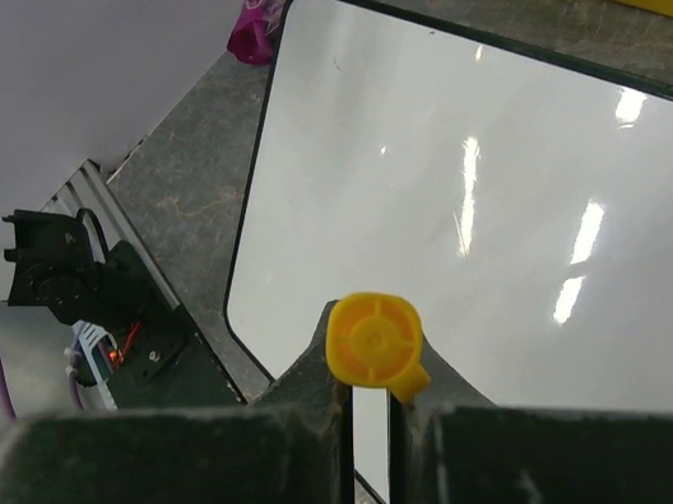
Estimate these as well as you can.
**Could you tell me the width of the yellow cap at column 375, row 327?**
0.6 inches

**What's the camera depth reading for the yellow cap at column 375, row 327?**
3.2 inches

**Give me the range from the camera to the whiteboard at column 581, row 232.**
9.2 inches

